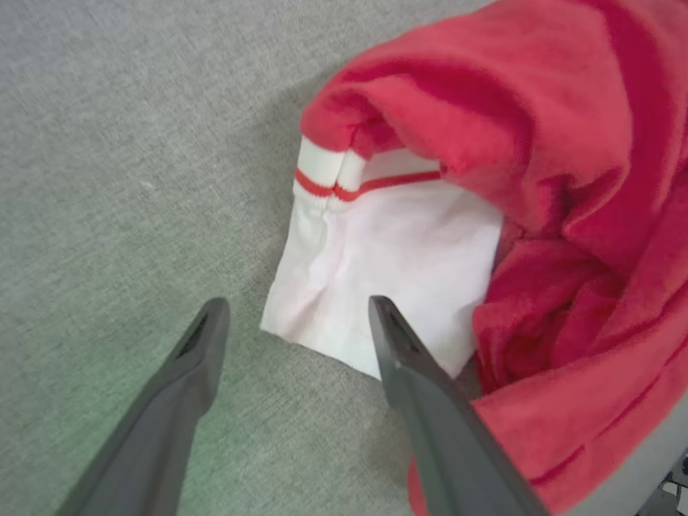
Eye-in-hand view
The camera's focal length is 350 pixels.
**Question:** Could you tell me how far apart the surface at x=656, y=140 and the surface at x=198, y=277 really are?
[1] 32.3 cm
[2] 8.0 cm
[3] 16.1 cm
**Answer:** [3] 16.1 cm

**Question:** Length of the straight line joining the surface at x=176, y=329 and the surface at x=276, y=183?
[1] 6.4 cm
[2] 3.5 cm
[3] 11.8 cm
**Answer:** [1] 6.4 cm

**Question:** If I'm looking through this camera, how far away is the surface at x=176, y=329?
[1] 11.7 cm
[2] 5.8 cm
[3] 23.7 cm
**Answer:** [1] 11.7 cm

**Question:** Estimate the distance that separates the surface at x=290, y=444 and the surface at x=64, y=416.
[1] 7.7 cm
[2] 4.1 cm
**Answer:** [1] 7.7 cm

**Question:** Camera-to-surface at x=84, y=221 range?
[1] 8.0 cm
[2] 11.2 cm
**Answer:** [2] 11.2 cm

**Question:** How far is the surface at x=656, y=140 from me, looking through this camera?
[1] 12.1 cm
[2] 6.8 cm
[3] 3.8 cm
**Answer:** [1] 12.1 cm

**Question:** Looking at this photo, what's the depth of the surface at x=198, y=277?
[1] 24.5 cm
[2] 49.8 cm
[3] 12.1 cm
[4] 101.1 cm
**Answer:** [3] 12.1 cm

